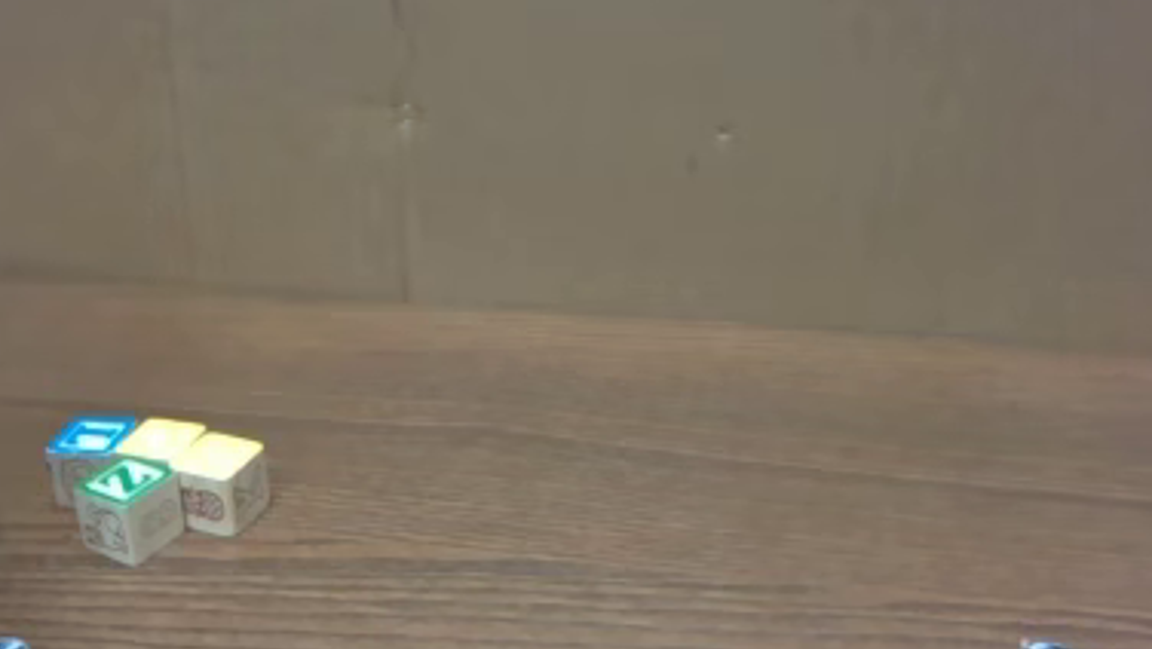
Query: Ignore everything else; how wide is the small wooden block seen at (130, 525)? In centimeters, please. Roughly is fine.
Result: ~4 cm
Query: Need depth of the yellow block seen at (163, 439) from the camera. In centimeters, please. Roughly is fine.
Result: ~43 cm
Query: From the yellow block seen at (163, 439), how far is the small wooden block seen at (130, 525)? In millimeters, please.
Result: ~48 mm
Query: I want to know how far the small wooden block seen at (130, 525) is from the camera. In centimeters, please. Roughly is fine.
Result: ~40 cm
